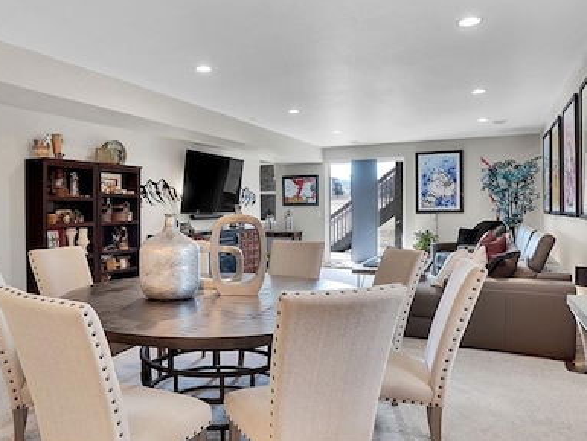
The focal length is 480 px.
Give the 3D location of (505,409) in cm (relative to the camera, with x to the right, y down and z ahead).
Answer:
(122, 110, 298)

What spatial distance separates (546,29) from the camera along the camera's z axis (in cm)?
359

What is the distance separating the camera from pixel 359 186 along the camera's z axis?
10.3 m

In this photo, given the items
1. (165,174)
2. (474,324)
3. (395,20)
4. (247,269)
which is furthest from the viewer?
(247,269)

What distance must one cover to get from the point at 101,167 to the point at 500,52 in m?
4.01

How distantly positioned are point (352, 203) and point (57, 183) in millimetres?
6766

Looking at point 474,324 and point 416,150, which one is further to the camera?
point 416,150

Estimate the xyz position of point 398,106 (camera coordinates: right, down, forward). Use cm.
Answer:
(125, -139, 599)

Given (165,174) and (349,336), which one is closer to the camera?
(349,336)

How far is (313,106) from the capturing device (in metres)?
5.83

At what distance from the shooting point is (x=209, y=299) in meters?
2.36

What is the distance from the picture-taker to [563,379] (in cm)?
355

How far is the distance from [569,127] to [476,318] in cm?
216

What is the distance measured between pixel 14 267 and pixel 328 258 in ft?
22.8

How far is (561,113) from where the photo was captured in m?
5.41

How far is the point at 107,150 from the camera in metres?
5.36

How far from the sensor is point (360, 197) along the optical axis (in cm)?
1033

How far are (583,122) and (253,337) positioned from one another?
3.76m

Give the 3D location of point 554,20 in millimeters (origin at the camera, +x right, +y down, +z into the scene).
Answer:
(1744, -1353, 3420)

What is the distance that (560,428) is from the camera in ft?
9.08

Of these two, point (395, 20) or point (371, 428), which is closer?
point (371, 428)

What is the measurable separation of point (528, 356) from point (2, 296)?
386 cm

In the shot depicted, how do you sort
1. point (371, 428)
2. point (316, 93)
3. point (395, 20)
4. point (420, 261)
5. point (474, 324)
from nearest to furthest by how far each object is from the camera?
point (371, 428), point (420, 261), point (395, 20), point (474, 324), point (316, 93)
